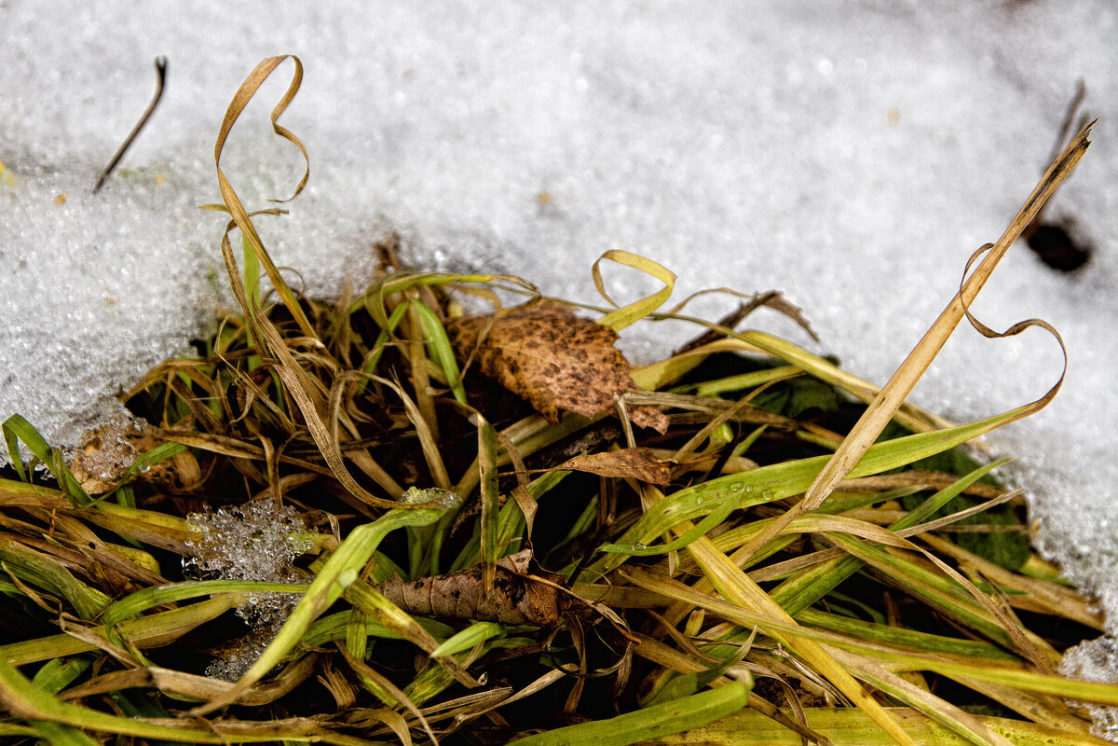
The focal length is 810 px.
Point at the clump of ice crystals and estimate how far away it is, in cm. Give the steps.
Pixel: (250, 559)
Edges: (236, 679), (250, 503)
Size in the image = √((250 - 236)² + (679 - 503)²) = 177 px
Physical size ≈ 4.2 cm
Distance = focal length · physical size / size in the image = 810 · 4.2 / 177 = 19.2 cm
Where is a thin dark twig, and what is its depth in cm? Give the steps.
Pixel: (139, 124)
Edges: (95, 194), (166, 57)
Size in the image = √((166 - 95)² + (194 - 57)²) = 154 px
Physical size ≈ 4.4 cm
Distance = focal length · physical size / size in the image = 810 · 4.4 / 154 = 23.1 cm
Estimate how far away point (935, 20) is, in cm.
30.7
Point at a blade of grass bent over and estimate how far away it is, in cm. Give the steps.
Pixel: (935, 343)
Edges: (755, 548), (1090, 125)
Size in the image = √((1090 - 755)² + (548 - 125)²) = 540 px
Physical size ≈ 12.5 cm
Distance = focal length · physical size / size in the image = 810 · 12.5 / 540 = 18.8 cm
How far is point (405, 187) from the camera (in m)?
0.264
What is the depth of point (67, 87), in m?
0.257
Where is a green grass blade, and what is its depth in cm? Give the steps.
Pixel: (324, 593)
Edges: (203, 713), (418, 508)
Size in the image = √((418 - 203)² + (713 - 508)²) = 297 px
Physical size ≈ 6.0 cm
Distance = focal length · physical size / size in the image = 810 · 6.0 / 297 = 16.4 cm
